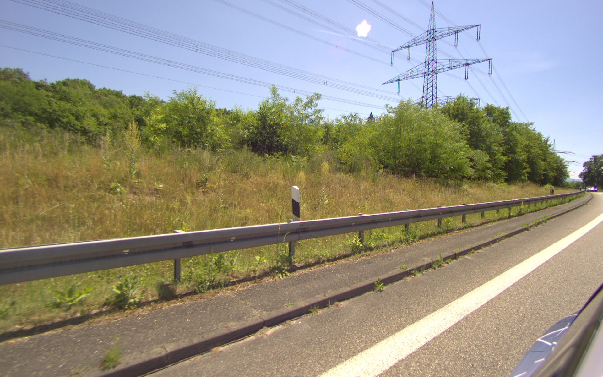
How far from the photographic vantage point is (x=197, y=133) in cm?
1418

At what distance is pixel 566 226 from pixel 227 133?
1530 centimetres

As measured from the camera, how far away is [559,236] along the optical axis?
9228mm

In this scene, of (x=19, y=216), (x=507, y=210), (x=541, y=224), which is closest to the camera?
(x=19, y=216)

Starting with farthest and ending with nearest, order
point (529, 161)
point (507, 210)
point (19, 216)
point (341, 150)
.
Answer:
point (529, 161)
point (341, 150)
point (507, 210)
point (19, 216)

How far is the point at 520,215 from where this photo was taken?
1376cm

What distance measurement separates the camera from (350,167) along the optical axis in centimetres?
1727

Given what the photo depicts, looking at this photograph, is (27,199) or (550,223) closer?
(27,199)

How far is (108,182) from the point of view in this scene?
25.4 feet

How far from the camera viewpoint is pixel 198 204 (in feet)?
26.0

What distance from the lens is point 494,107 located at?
4631 cm

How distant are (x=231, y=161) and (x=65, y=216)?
6.02 metres

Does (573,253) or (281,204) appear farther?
(281,204)

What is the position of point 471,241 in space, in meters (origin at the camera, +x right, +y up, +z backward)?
(4.26, -1.34, -7.65)

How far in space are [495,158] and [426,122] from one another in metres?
18.0

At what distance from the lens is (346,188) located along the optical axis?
42.5ft

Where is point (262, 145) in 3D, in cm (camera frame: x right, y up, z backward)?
(-189, 203, -1663)

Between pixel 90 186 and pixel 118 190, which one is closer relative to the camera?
pixel 90 186

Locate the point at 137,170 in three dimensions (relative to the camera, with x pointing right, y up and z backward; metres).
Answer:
(-4.51, 0.39, -8.81)

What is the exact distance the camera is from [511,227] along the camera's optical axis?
1017 cm

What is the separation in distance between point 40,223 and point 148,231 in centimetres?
178

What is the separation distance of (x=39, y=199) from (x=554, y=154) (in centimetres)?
8222

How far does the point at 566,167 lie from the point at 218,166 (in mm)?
95866
